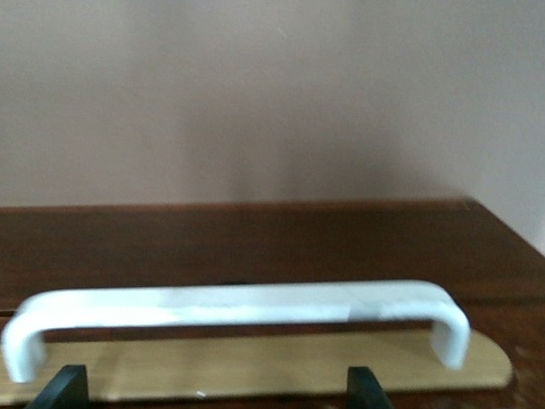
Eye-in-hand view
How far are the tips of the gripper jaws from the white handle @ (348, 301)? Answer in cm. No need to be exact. 6 cm.
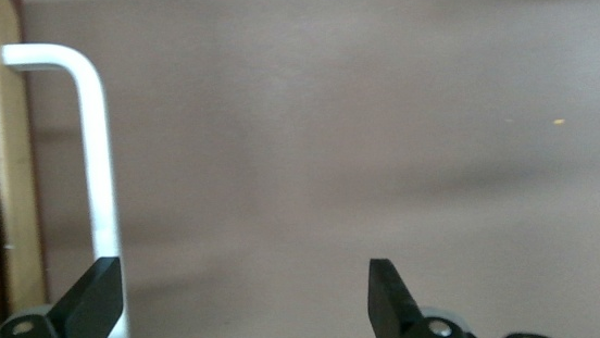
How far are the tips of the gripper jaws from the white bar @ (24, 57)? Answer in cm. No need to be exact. 12 cm.
